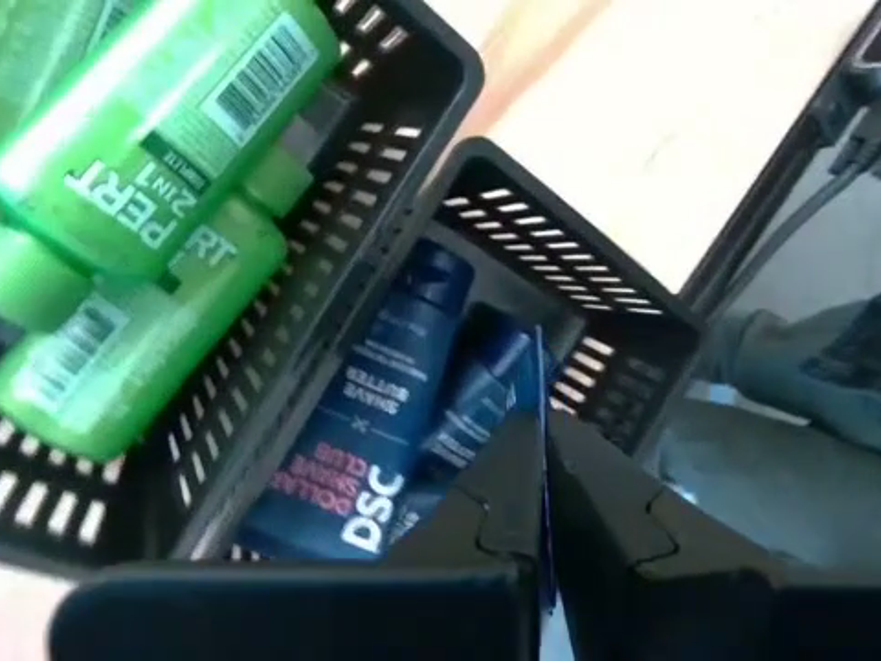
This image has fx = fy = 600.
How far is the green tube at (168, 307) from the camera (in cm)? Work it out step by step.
Actual size ≈ 8.2 cm
Opposite edges: (34, 432), (265, 217)
Size in pixels = √((265 - 34)² + (432 - 217)²) = 316 px
Depth = focal length · actual size / size in pixels = 600 · 8.2 / 316 = 15.6 cm
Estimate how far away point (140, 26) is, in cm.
12.9
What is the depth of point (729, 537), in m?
0.061
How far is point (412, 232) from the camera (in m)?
0.157
